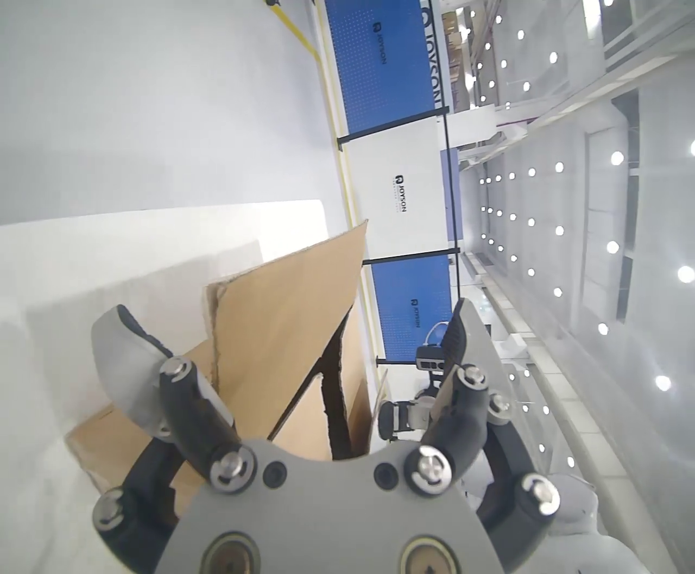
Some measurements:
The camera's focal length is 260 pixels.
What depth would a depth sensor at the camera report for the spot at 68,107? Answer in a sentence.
The camera is 0.67 m from the spot at 68,107.
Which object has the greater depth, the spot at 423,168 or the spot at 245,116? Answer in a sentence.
My answer is the spot at 423,168.
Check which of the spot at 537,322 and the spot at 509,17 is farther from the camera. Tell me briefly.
Farther: the spot at 537,322
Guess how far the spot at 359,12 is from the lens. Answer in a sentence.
The depth is 2.33 m.
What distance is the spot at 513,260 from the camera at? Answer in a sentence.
I'd estimate 7.53 m.
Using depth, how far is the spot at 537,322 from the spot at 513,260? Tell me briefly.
Roughly 1.96 m.
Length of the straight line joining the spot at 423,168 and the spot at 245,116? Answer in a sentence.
It's about 1.88 m.
